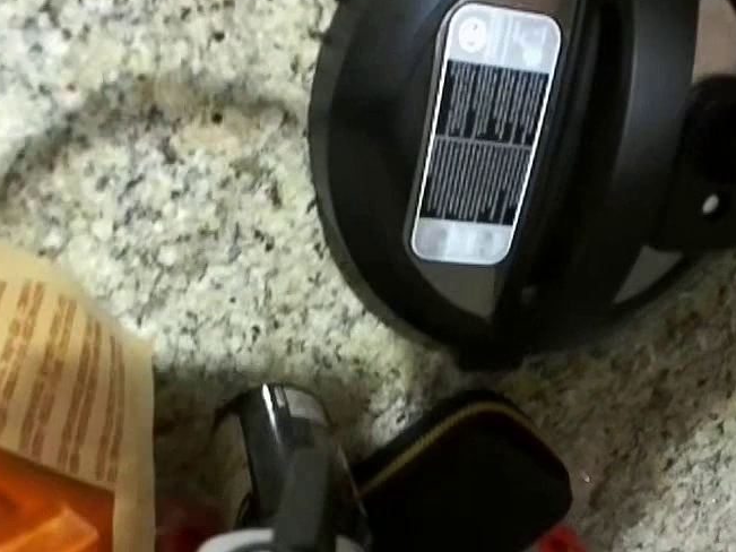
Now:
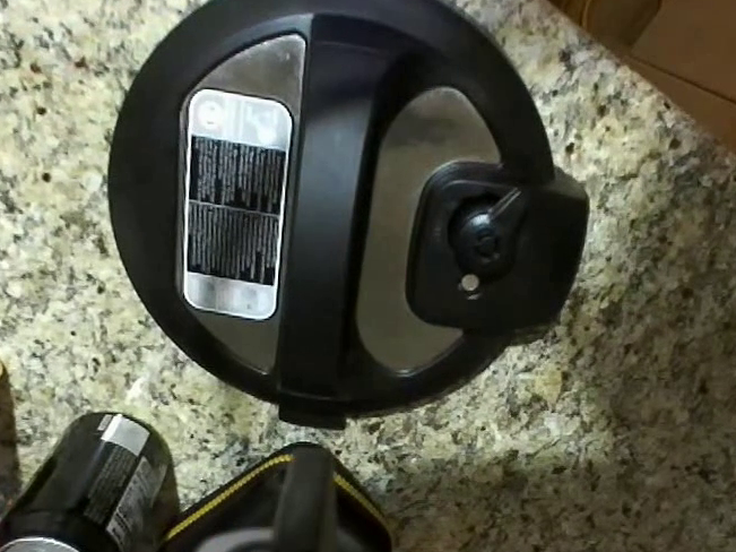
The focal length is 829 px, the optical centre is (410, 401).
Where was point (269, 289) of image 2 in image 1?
[507, 229]
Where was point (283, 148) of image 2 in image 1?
[547, 70]
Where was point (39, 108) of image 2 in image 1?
[215, 32]
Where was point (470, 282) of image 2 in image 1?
[712, 202]
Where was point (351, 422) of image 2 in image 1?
[525, 361]
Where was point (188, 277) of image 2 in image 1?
[419, 224]
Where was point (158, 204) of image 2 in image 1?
[406, 142]
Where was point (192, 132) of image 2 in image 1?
[449, 56]
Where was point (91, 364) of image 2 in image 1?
[249, 333]
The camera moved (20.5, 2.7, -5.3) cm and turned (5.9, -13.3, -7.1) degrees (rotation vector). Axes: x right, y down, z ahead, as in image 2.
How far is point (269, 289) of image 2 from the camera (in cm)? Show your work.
Same point in image 1: (507, 229)
Lens distortion: small
Without the rotation = (507, 229) rotated by (-5.9, 13.3, 7.1) degrees = (724, 335)
Parallax in x = 724 - 269 = 455 px
Pixels from centre = 724 - 410 = 314 px
Depth = (focal length × move right - pixels from centre × move ahead) / parallax = (829 × 20.5 - 314 × (-5.3)) / 455 = (16994.5 - (-1664.2)) / 455 = 18658.7 / 455 = 41.0 cm
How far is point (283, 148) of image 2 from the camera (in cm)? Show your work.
Same point in image 1: (547, 70)
Lens distortion: small
Without the rotation = (547, 70) rotated by (-5.9, 13.3, 7.1) degrees = (785, 177)
Parallax in x = 785 - 283 = 502 px
Pixels from centre = 785 - 410 = 375 px
Depth = (focal length × move right - pixels from centre × move ahead) / parallax = (829 × 20.5 - 375 × (-5.3)) / 502 = (16994.5 - (-1987.5)) / 502 = 18982 / 502 = 37.8 cm
